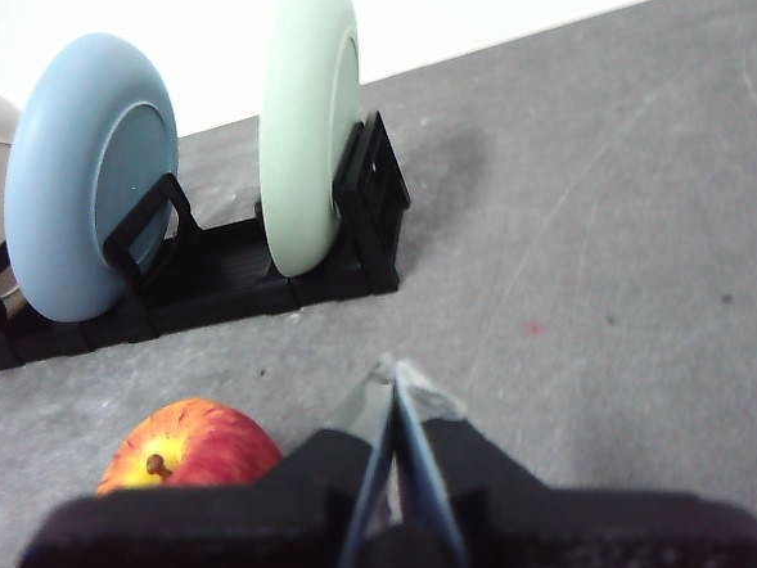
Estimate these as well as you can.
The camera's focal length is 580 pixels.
Question: Facing the same way as the lens, would the apple at (198, 441) be off to your right or left?
Answer: left

Question: If a printed copy of the photo were rotated by 180 degrees once, where would the apple at (198, 441) be, right or left?
Answer: right

